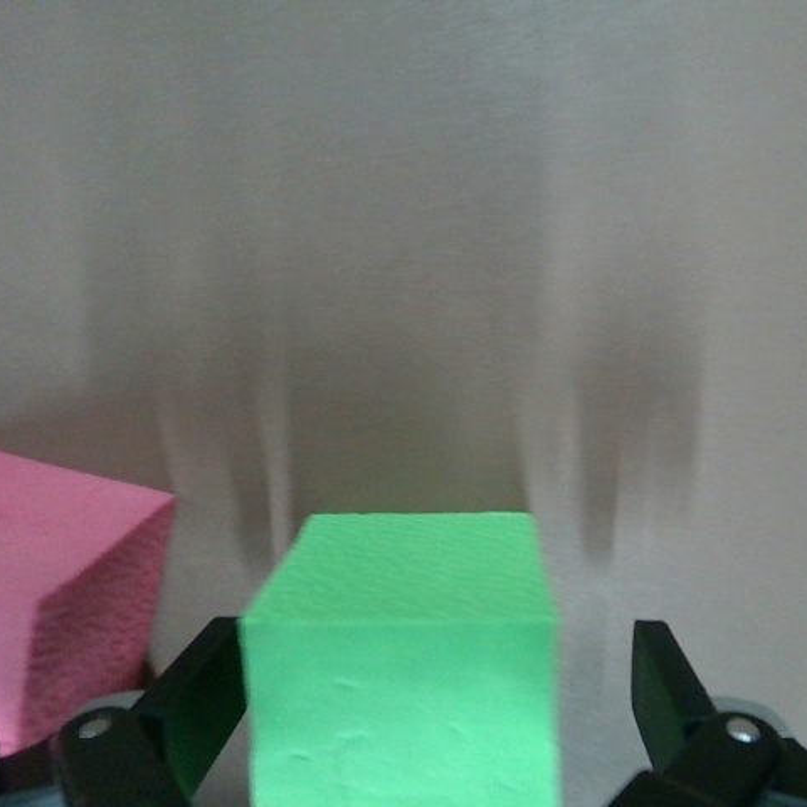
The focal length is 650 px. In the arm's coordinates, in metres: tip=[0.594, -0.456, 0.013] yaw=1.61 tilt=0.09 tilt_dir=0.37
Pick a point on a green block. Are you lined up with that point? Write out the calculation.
Green block: at (400, 673)
Where the gripper would land: (440, 657)
Error right in the image ≈ -0.004 m
Error up in the image ≈ 0.025 m, after correcting for the viewing angle (in raw pixels, the point is below the landing spot)
Image right, in the arm's axes = (cos(yaw), sin(yaw)) = (cos(1.61), sin(1.61)) = (-0.039, 0.999)
Image up, in the arm's axes = (-sin(yaw), cos(yaw)) = (-0.999, -0.039)
Move = error right * image right + error up * image up = -0.004 * (-0.039, 0.999) + 0.025 * (-0.999, -0.039) = (-0.025, -0.005) m
Target = tip + move = (0.594, -0.456) + (-0.025, -0.005) = (0.569, -0.461) m
Length of the move = sqrt((-0.025)^2 + (-0.005)^2) = 0.025 m
Lined up (within 0.02 m)? 0.025 >= 0.02, so no
